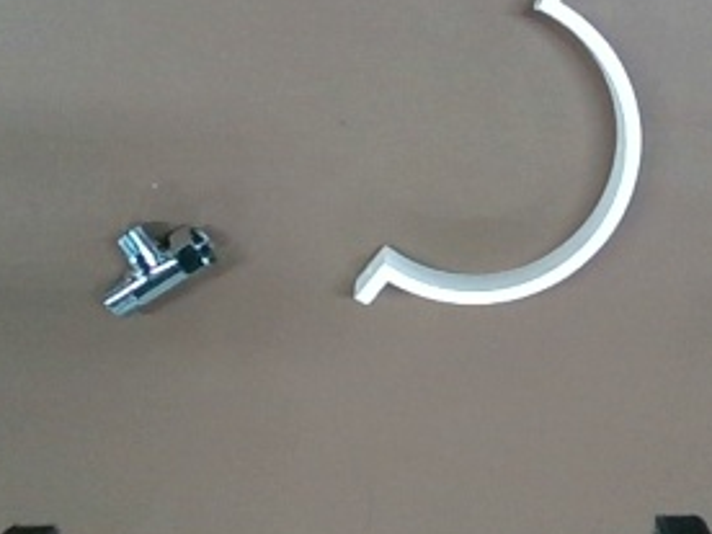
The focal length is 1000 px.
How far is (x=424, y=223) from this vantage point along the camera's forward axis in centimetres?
50.8

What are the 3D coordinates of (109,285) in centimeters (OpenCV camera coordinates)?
(-12.5, 0.8, 52.4)

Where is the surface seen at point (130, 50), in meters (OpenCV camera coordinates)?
(-0.110, -0.106, 0.489)

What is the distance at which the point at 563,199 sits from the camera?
503 millimetres

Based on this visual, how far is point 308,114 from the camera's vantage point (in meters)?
0.495

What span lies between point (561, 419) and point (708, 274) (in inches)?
4.29

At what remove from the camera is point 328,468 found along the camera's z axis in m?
0.549

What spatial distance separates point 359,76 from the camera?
19.23 inches

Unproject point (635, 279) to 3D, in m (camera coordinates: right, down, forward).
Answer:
(0.146, 0.006, 0.513)

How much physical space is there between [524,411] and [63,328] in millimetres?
244

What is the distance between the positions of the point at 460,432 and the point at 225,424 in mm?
124

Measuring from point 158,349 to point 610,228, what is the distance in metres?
0.240

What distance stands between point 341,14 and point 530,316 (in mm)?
182

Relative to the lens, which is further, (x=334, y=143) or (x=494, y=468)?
(x=494, y=468)

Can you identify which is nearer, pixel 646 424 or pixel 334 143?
pixel 334 143

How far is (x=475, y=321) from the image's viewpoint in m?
0.523

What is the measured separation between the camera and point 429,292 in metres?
0.499

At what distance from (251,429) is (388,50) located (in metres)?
0.212

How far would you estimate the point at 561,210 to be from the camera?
504 mm

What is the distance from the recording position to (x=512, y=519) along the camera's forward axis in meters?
0.555
